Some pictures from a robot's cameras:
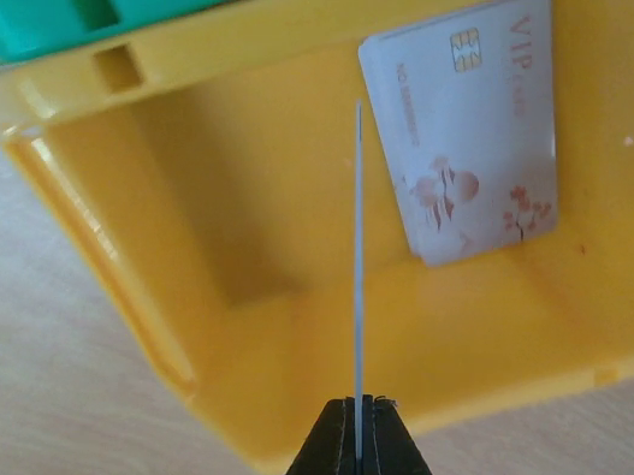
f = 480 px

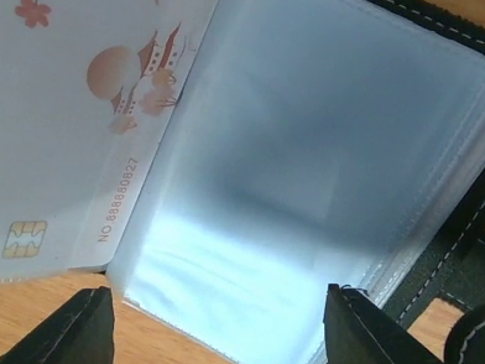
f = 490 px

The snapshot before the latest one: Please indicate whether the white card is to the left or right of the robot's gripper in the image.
Right.
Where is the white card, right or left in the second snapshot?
Left.
